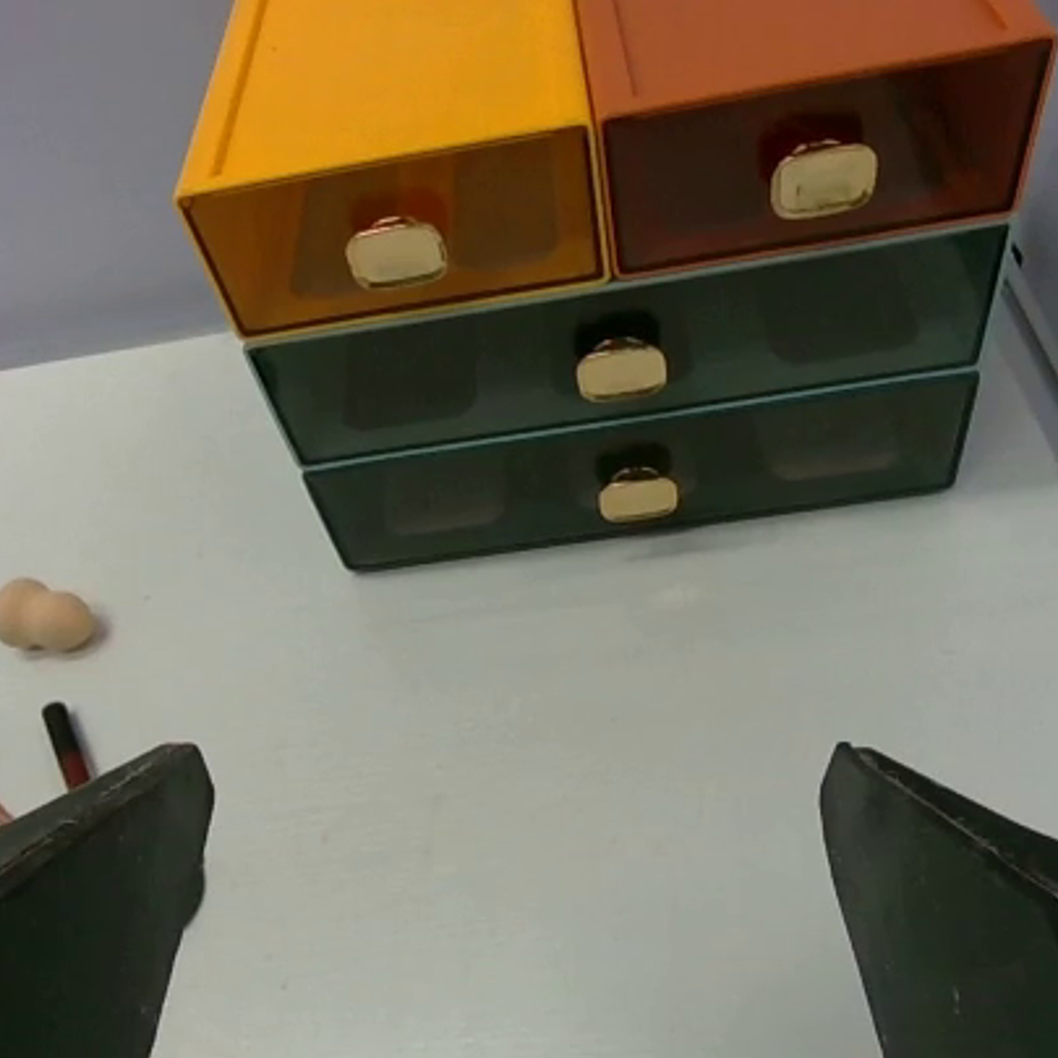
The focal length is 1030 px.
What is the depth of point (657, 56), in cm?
38.4
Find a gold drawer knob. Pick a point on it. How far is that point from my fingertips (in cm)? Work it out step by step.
Where the fingertips would meet: pixel (508, 767), depth ≈ 14.9 cm
Gold drawer knob: pixel (398, 249), depth ≈ 39.3 cm
Forward = object depth − fingertip depth = 39.3 − 14.9 = 24.4 cm
Right of the fingertips ≈ -4.2 cm
Down from the fingertips ≈ -16.4 cm
Distance = √(forward² + right² + down²) = √(24.4² + (-4.2)² + (-16.4)²) = 29.7 cm
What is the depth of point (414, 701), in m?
0.513
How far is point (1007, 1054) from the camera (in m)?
0.092
